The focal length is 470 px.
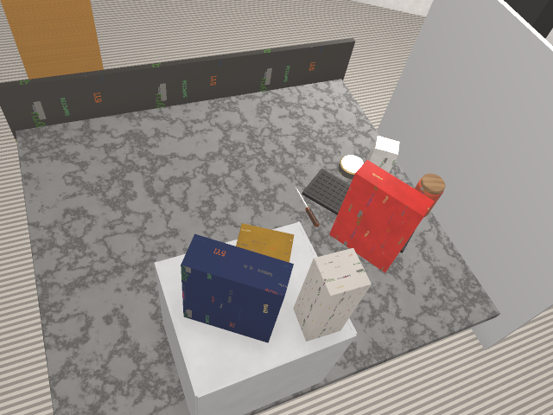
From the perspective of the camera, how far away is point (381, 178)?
118.6 cm

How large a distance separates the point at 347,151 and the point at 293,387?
0.853 meters

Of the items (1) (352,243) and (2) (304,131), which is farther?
(2) (304,131)

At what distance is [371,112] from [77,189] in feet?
5.862

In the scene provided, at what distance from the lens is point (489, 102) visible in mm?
1605

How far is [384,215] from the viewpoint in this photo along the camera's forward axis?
1217 millimetres

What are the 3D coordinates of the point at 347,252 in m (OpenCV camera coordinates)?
(0.118, 0.073, 0.771)

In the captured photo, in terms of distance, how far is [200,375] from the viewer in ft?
2.695

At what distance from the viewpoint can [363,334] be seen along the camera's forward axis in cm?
124.9

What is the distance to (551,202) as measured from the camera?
57.80 inches

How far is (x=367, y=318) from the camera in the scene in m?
1.277

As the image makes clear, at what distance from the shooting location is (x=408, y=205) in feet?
3.762

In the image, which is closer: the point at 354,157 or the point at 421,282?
the point at 421,282

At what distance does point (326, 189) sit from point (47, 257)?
32.50 inches

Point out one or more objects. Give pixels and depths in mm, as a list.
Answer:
- box [384,152]: 1492 mm

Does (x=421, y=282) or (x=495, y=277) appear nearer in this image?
(x=421, y=282)

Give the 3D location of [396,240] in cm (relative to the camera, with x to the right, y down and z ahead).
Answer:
(32.0, 8.9, 125.0)

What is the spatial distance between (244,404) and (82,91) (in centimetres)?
105.0
